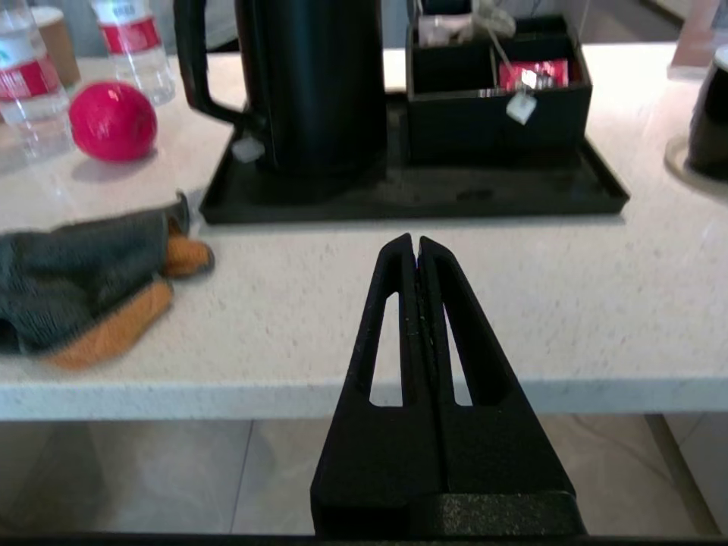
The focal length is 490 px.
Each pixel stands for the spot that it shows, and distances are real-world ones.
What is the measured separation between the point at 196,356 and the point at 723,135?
0.468 m

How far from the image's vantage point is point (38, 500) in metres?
1.131

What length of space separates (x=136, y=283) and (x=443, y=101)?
0.989ft

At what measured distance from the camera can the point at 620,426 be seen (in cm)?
116.8

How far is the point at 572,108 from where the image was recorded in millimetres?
450

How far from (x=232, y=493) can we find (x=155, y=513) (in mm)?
173

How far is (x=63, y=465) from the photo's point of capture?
119.0cm

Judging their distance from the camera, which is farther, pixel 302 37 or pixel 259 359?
pixel 302 37

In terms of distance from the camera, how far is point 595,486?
1.075 metres

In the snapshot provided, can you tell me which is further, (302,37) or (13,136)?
(13,136)

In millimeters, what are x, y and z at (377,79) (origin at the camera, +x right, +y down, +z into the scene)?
(12, -173, 441)

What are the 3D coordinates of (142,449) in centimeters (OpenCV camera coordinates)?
(-54.7, 43.7, 121.6)

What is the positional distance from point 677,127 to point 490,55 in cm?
20.8

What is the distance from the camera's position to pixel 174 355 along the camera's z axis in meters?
0.329

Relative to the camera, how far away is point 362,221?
41.9 cm

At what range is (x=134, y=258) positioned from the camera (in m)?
0.355

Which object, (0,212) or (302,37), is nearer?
(302,37)
